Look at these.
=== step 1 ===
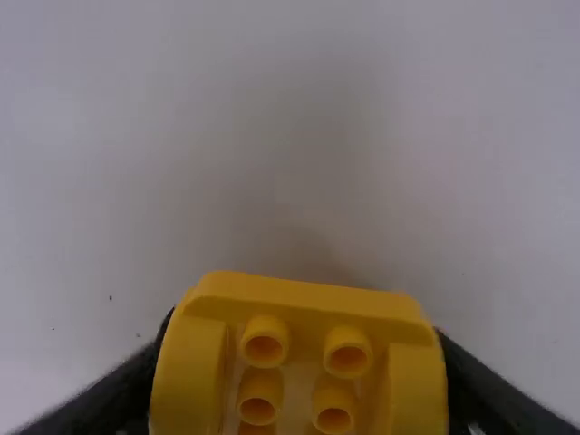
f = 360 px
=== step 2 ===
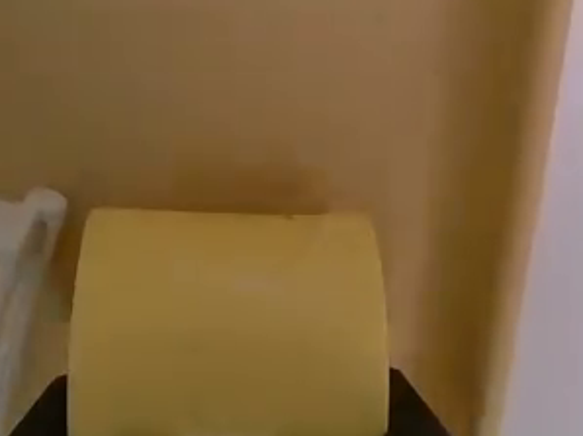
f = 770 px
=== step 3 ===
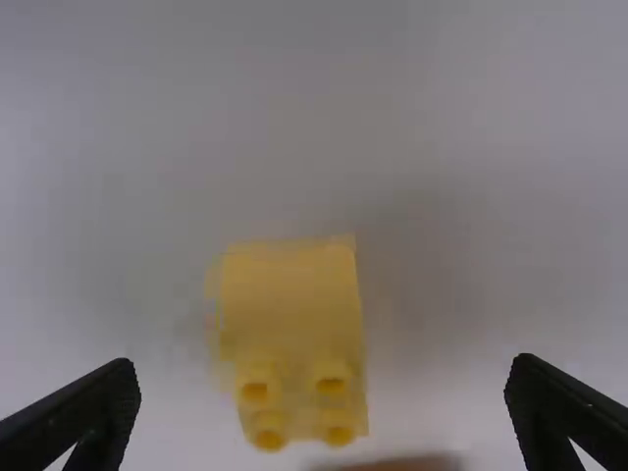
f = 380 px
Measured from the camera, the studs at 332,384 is 4 inches away.
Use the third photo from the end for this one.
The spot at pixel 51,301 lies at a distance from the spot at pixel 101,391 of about 3 inches.
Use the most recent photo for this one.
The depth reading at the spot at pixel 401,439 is 5 inches.
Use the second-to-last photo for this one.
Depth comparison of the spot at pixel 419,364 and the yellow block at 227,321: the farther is the spot at pixel 419,364.
